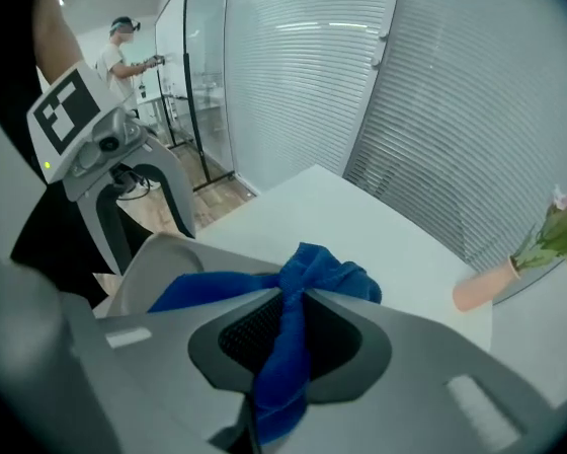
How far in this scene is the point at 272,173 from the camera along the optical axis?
42.06 inches

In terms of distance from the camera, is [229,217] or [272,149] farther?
[272,149]

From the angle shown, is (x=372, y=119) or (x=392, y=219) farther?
(x=372, y=119)

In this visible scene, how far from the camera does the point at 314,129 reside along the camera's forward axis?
25.61 inches

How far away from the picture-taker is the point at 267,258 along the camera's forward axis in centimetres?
24.1

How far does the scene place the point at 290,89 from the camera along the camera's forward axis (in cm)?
60.2

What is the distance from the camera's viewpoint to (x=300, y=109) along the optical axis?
639 millimetres

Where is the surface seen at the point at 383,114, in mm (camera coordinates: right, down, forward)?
(367, -421, 414)

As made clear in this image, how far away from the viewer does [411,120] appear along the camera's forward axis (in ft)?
1.161

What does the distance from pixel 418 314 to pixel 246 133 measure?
1.301 meters

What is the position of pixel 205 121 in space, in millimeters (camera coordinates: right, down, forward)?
(-867, -1109, 1346)

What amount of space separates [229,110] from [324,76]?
885 millimetres

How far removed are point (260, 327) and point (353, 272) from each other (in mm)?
77

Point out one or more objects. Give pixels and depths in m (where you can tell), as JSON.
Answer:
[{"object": "blue cloth", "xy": [314, 273], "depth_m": 0.117}, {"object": "grey box", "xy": [152, 262]}]

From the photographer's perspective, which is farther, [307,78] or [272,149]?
[272,149]

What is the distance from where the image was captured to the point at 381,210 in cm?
32.8

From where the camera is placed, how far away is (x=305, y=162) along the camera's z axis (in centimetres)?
81.1

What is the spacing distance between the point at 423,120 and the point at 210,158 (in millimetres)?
2037
